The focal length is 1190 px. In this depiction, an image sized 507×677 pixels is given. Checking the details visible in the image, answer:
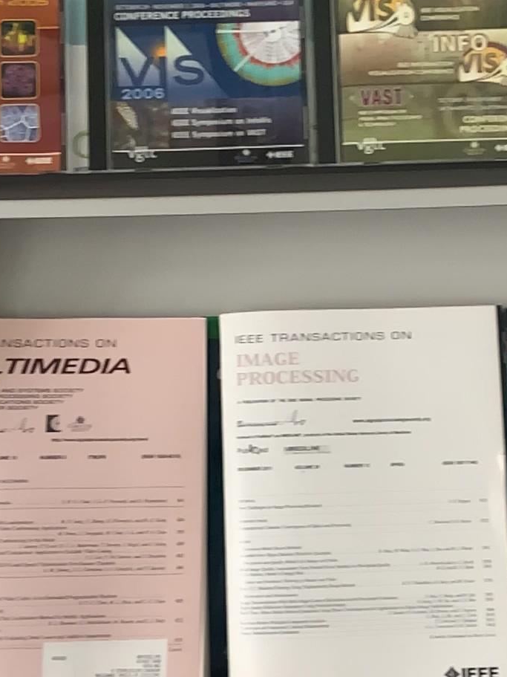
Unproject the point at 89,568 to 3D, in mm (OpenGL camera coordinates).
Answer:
(-116, -163, -852)

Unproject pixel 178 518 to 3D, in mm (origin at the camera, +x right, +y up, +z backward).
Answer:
(-54, -129, -857)

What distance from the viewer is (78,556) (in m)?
0.85

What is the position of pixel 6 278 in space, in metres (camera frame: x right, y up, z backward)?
(-0.19, 0.05, -0.92)

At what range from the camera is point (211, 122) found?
2.49 feet

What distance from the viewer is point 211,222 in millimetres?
917

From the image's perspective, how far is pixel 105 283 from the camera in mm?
913

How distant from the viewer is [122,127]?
0.76 meters

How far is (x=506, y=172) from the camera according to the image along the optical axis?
2.48ft

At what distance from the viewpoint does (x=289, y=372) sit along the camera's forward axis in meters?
0.86

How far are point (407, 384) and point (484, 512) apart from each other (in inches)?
4.2

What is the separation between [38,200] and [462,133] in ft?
0.91

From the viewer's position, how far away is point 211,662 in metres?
0.85

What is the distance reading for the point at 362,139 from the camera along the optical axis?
0.75m
